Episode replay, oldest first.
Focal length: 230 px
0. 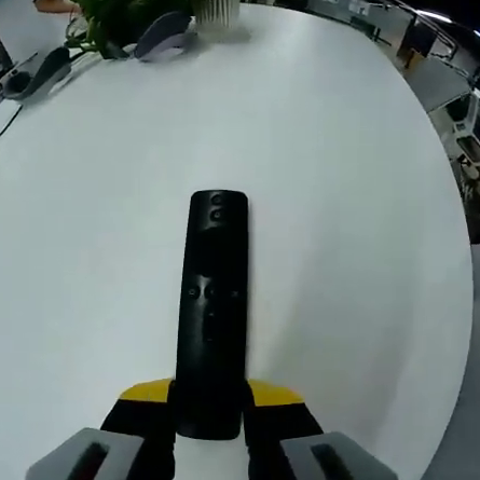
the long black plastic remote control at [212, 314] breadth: 3.6 centimetres
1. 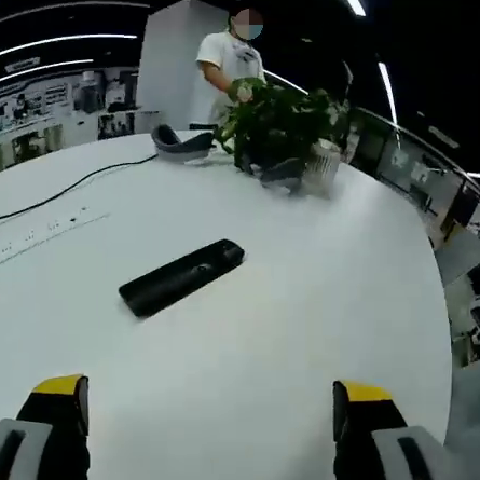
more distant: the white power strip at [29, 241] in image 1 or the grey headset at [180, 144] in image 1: the grey headset
